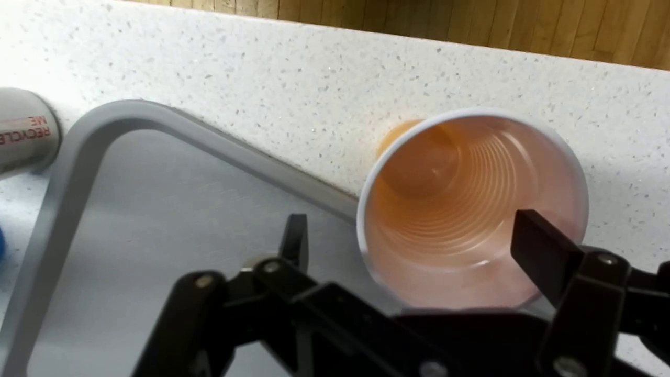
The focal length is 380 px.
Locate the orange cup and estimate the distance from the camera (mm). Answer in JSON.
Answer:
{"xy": [445, 183], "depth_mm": 257}

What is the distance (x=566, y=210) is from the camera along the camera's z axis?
0.178m

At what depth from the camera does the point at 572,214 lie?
174 mm

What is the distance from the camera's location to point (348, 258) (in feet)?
0.936

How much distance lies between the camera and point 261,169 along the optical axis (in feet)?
0.824

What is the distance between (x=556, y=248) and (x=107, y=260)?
0.295 meters

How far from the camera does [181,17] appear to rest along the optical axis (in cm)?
24.3

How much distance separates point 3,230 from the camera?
28.3 centimetres

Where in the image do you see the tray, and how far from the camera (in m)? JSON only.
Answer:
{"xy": [157, 210], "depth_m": 0.275}

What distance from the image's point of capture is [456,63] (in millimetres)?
249

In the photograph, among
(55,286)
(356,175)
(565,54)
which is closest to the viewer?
(356,175)

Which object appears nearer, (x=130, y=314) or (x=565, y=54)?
(x=130, y=314)

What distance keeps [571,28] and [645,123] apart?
0.952 m

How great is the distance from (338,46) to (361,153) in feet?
0.235

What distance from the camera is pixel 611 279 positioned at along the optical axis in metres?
0.101

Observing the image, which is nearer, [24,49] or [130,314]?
[24,49]

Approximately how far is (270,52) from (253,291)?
18.2 centimetres

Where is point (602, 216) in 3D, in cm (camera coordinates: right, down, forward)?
(19.1, 2.3, 27.7)

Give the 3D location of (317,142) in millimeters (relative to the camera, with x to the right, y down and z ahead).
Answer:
(-15, -29, 264)
